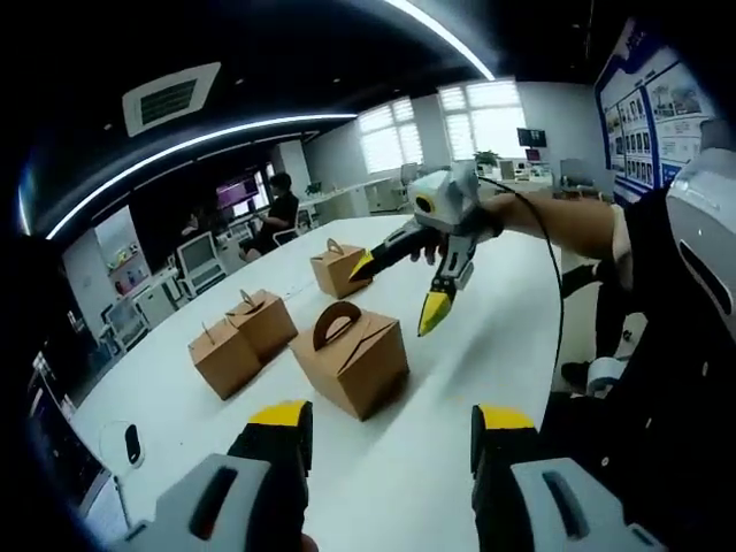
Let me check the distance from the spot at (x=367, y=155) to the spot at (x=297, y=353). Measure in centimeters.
About 580.7 centimeters.

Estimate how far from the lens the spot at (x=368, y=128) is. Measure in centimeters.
About 459.2 centimeters.

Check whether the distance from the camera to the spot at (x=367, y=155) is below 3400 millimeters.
No.

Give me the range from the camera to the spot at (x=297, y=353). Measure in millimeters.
About 259 millimeters.

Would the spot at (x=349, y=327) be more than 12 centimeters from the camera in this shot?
Yes.

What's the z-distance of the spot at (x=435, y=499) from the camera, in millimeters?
About 157 millimeters.

